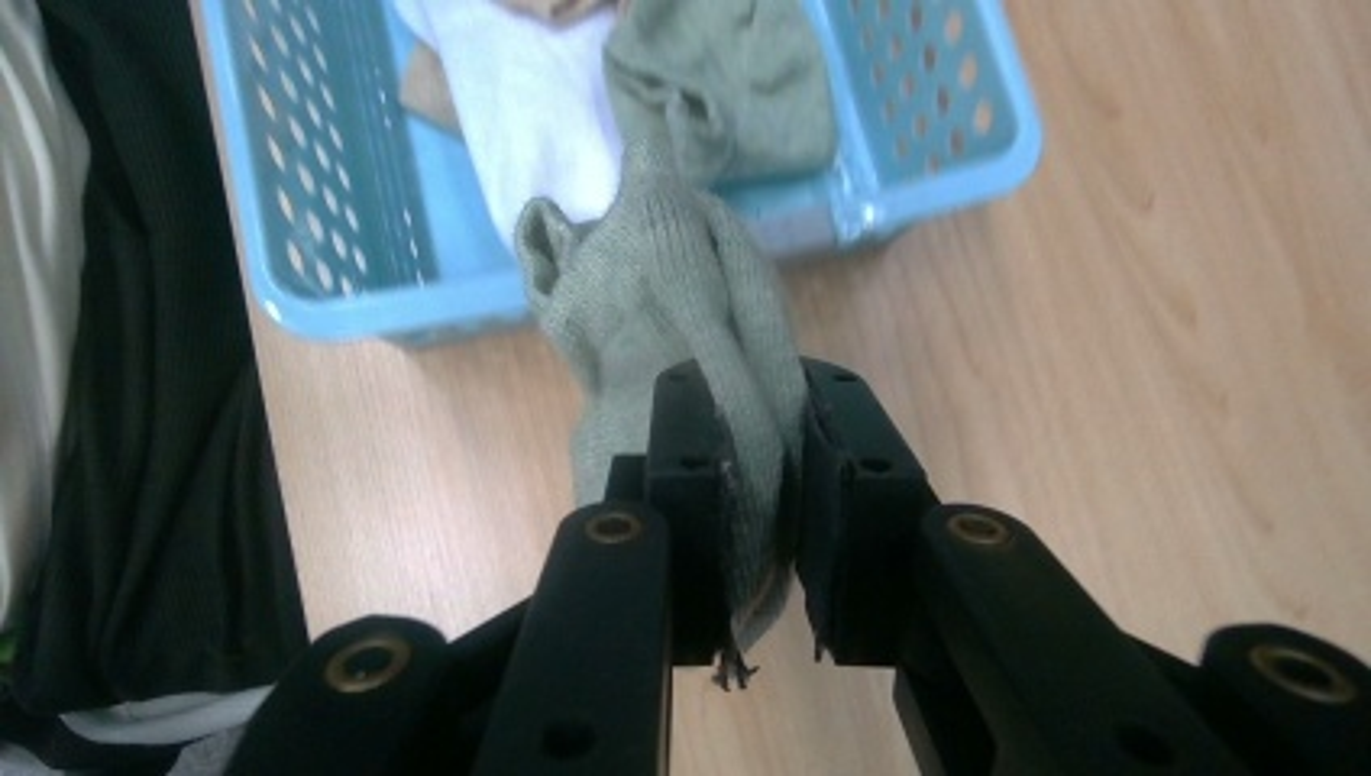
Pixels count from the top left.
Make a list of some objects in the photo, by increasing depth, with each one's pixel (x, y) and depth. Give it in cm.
- blue plastic basket: [360, 218], 24.0 cm
- white cloth: [528, 95], 24.2 cm
- beige sock: [425, 92], 25.4 cm
- black cloth: [169, 564], 28.0 cm
- white cloth: [192, 716], 30.2 cm

